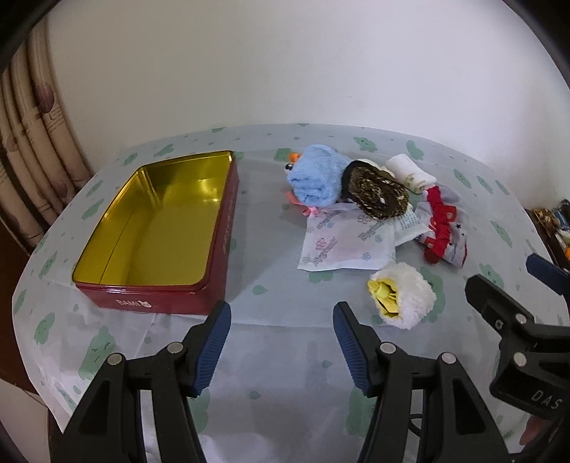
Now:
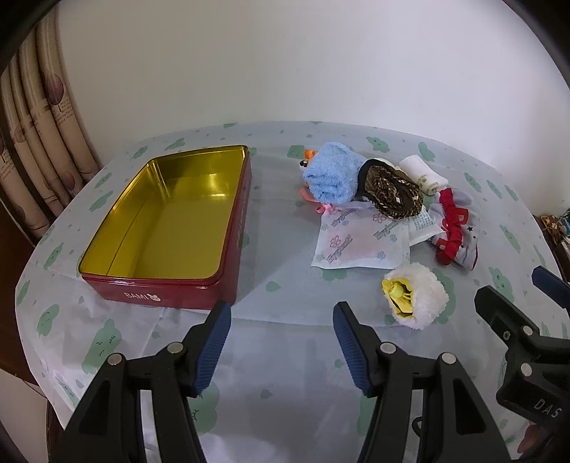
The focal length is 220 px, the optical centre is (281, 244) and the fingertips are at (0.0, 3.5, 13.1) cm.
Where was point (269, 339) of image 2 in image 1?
[256, 342]
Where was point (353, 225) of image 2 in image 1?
[338, 227]
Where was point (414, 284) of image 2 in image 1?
[398, 284]
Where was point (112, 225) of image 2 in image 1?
[104, 233]
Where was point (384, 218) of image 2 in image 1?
[369, 219]
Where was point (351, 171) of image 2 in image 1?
[335, 173]
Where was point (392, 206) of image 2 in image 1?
[377, 207]
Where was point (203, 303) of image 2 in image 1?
[192, 308]
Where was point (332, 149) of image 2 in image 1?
[316, 152]
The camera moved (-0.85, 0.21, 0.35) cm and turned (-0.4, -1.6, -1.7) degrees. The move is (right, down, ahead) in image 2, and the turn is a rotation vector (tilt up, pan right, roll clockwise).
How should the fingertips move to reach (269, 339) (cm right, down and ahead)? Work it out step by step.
In image 1: (256, 342)
Lens distortion: small
With the camera's turn undone = (256, 342) rotated by (0.4, 1.6, 1.7) degrees = (259, 339)
Shift in x = 259 − 269 = -10 px
Pixels from centre = 259 − 281 = -22 px
Depth = (focal length × move right − pixels from centre × move ahead) / shift = (220 × (-0.85) − (-22) × 0.35) / (-10) = (-187 − (-7.7)) / (-10) = -179.3 / (-10) = 17.9 cm
Right of the camera ≈ -1.0 cm
Down from the camera ≈ 8.3 cm
From the fingertips = (right, down, depth) − fingertips = (-1.0, 8.3, 17.9) − (0.0, 3.5, 13.1) = (-1.0, 4.8, 4.8) cm
Between the fingers? no
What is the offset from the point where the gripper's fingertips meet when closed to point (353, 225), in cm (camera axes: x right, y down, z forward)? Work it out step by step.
In image 1: (338, 227)
Lens distortion: small
With the camera's turn undone = (338, 227) rotated by (0.4, 1.6, 1.7) degrees = (345, 227)
Shift in x = 345 − 353 = -8 px, too small to triangulate
Depth ≈ 21.6 cm
Right of the camera ≈ 7.3 cm
Down from the camera ≈ -1.9 cm
From the fingertips = (right, down, depth) − fingertips = (7.3, -1.9, 21.6) − (0.0, 3.5, 13.1) = (7.3, -5.4, 8.5) cm
Between the fingers? no
